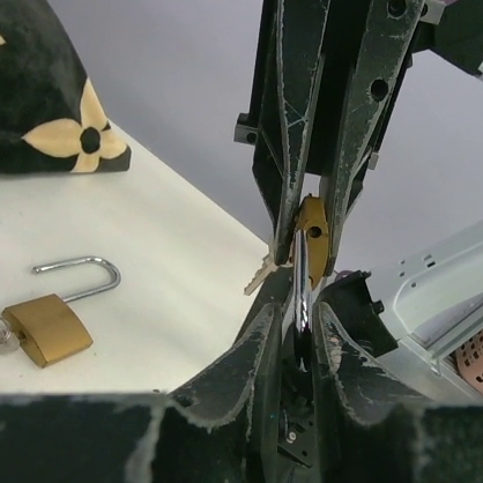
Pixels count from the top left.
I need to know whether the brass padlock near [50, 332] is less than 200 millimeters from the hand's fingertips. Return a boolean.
false

